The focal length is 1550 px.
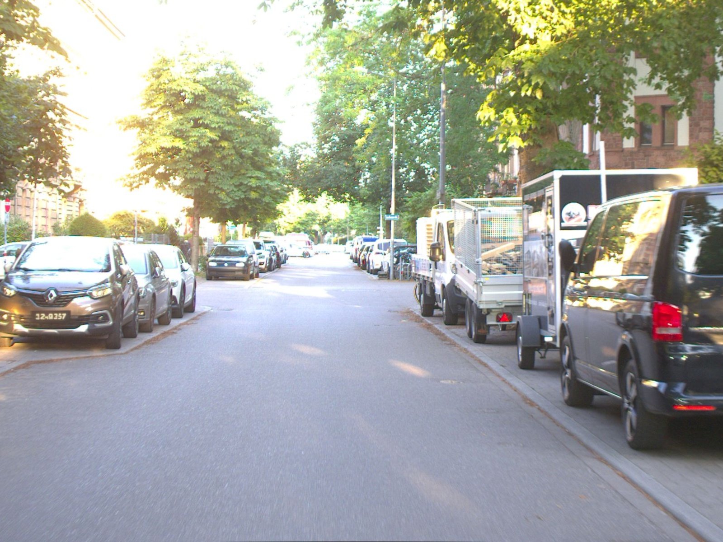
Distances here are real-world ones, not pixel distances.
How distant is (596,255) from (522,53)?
15524 mm

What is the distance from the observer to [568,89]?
80.5ft

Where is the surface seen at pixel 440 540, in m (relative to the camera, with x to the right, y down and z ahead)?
(0.41, 1.40, 8.10)

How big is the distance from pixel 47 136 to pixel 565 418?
16.9 metres

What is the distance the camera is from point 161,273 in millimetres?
26578

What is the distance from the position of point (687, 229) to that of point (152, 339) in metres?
14.3

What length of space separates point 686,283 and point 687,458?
128cm

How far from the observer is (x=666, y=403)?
1078cm

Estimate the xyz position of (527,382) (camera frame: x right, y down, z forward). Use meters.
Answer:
(1.81, 1.21, 16.94)

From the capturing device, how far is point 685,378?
10691mm

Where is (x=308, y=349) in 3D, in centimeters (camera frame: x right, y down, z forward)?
(-73, 109, 2164)

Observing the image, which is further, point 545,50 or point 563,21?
point 563,21

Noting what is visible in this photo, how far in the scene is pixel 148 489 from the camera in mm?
9667

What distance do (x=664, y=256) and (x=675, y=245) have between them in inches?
16.6

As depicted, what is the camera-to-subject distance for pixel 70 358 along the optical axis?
20045 mm

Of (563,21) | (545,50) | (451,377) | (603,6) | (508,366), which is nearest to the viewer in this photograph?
(451,377)

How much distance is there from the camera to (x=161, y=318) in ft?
84.6

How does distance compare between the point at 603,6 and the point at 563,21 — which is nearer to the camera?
the point at 563,21

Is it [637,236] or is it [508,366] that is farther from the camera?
[508,366]

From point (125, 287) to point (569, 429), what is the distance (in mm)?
9821

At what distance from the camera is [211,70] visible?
6352 cm

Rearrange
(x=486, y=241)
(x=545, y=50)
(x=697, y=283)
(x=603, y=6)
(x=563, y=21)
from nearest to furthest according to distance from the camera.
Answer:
(x=697, y=283)
(x=486, y=241)
(x=545, y=50)
(x=563, y=21)
(x=603, y=6)

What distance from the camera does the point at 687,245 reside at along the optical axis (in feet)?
35.2
